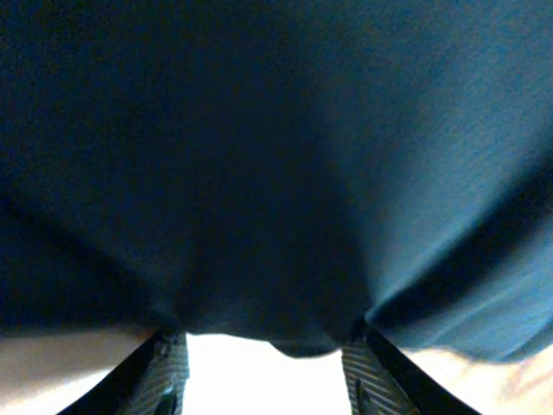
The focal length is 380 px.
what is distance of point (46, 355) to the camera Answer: 0.083 metres
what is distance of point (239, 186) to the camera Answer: 0.089 metres
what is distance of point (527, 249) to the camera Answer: 0.140 metres
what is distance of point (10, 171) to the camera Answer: 0.070 metres
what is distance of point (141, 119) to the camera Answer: 0.076 metres
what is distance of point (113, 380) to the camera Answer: 0.062 metres
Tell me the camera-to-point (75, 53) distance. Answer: 0.067 metres
